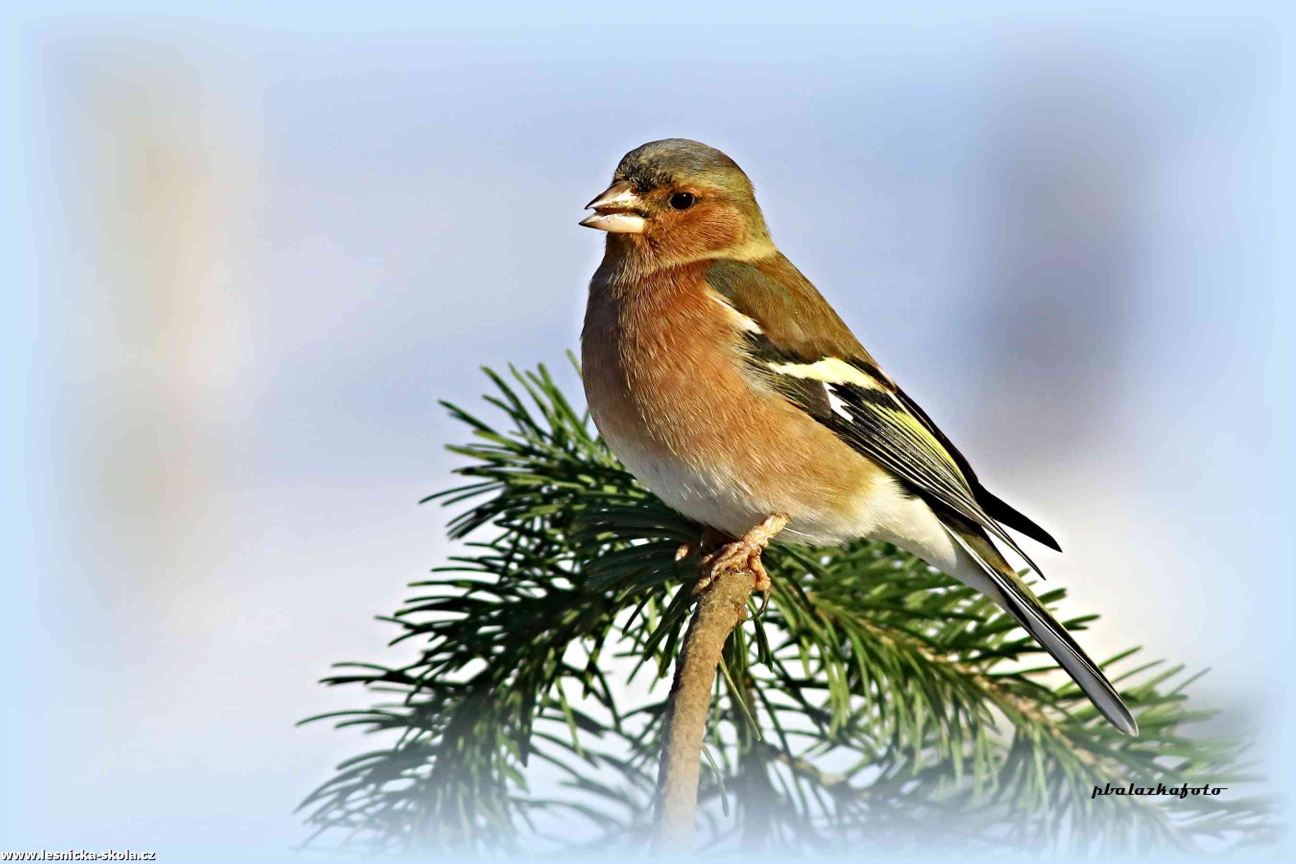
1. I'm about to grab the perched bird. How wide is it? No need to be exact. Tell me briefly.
47 mm
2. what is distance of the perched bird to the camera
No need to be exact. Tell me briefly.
It's about 302 mm away.
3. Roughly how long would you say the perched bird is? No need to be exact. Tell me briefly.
Somewhere around 140 mm.
